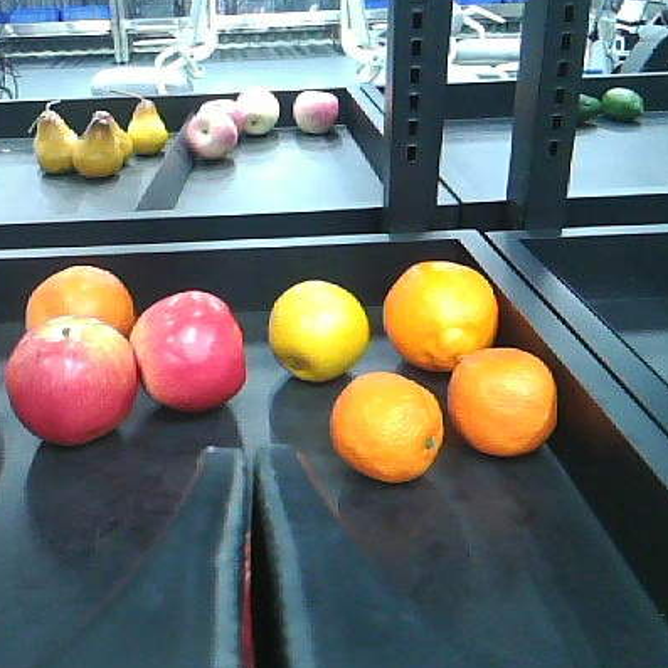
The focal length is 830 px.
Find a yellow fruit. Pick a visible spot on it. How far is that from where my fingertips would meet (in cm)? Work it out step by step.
Where the fingertips would meet: pixel (247, 515), depth ≈ 12.0 cm
Yellow fruit: pixel (320, 328), depth ≈ 66.6 cm
Forward = object depth - fingertip depth = 66.6 - 12.0 = 54.6 cm
Right of the fingertips ≈ 5.9 cm
Down from the fingertips ≈ -1.3 cm
Distance = sqrt(forward^2 + right^2 + down^2) = sqrt(54.6^2 + 5.9^2 + (-1.3)^2) = 54.9 cm
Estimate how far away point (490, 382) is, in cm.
57.1
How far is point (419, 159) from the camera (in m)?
0.815
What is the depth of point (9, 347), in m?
0.781
